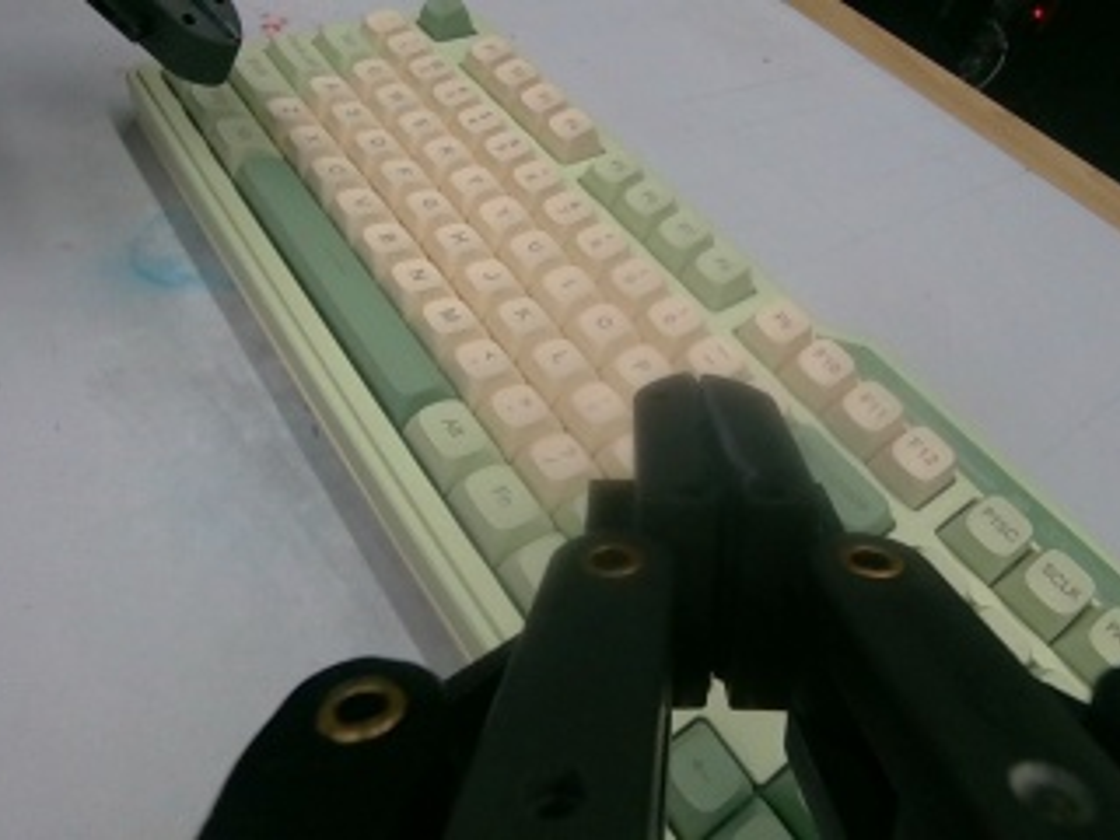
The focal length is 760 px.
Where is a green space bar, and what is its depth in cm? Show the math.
Location: (407, 383)
Edges: (316, 302), (362, 269)
Apparent size = √((362 - 316)² + (302 - 269)²) = 57 px
True size ≈ 1.6 cm
Distance from the camera = focal length × true size / apparent size = 760 × 1.6 / 57 = 21.3 cm
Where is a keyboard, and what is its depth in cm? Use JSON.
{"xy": [484, 274], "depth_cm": 23.0}
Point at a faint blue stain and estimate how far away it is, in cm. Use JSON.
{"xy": [159, 260], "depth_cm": 24.8}
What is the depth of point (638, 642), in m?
0.06
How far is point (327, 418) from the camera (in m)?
0.21
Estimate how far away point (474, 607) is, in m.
0.17
